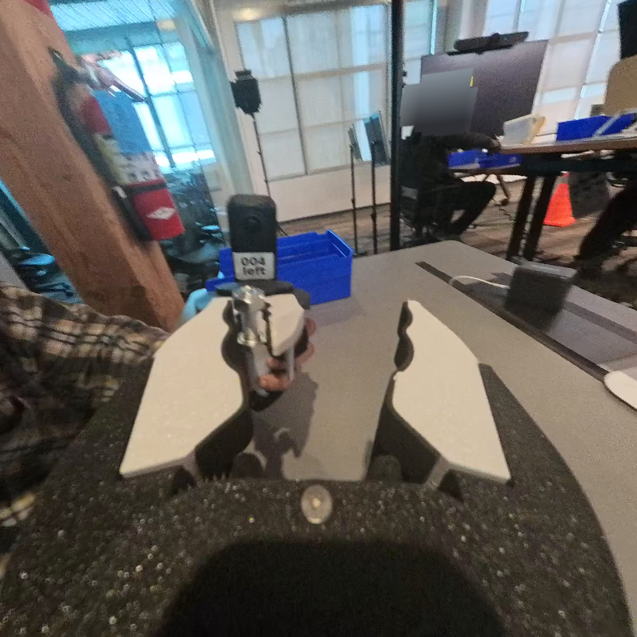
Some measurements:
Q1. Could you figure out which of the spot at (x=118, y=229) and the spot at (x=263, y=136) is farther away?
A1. spot at (x=263, y=136)

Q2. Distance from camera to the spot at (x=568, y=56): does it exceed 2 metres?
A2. yes

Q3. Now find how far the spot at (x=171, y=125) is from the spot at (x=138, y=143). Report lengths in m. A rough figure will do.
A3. 4.5

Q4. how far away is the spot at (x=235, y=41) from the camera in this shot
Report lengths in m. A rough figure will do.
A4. 3.7

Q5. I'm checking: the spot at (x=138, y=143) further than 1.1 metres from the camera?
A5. no

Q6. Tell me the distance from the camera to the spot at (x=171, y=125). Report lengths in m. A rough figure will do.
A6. 3.9

